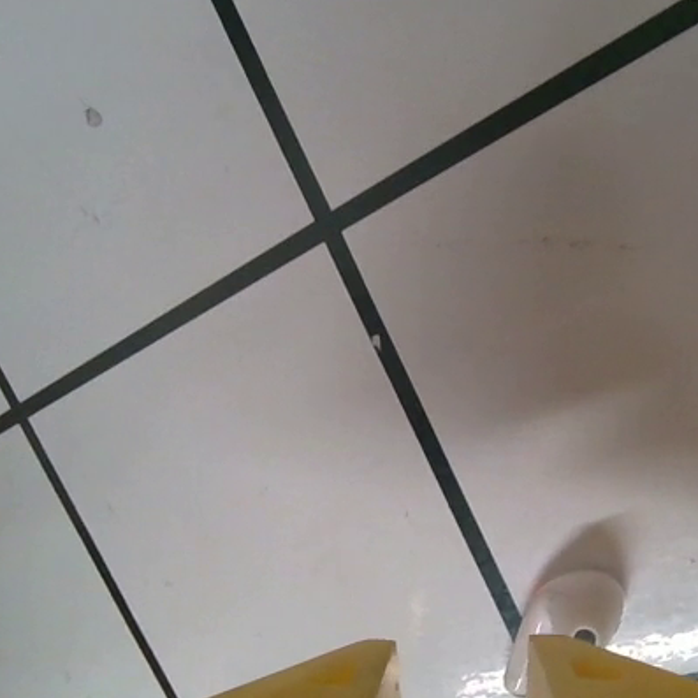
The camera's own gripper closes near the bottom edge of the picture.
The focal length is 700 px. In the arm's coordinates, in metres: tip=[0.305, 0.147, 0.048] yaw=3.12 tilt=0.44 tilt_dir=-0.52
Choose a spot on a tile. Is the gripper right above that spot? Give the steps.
Tile: pixel (238, 480)
Spot straight below the gripper: (540, 556)
Gap right in the picture ~ -0.065 m
Gap up in the picture ~ 0.007 m
Picture right, in the arm's axes = (cos(yaw), sin(yaw)) = (cos(3.12), sin(3.12)) = (-1.000, 0.022)
Picture up, in the arm's axes = (-sin(yaw), cos(yaw)) = (-0.022, -1.000)
Move = gap right * picture right + gap up * picture up = -0.065 * (-1.000, 0.022) + 0.007 * (-0.022, -1.000) = (0.065, -0.008) m
Goal = tip + move = (0.305, 0.147) + (0.065, -0.008) = (0.370, 0.139) m
Distance to move = sqrt(0.065**2 + (-0.008)**2) = 0.065 m
Lined up (within 0.02 m)? 0.065 >= 0.02, so no
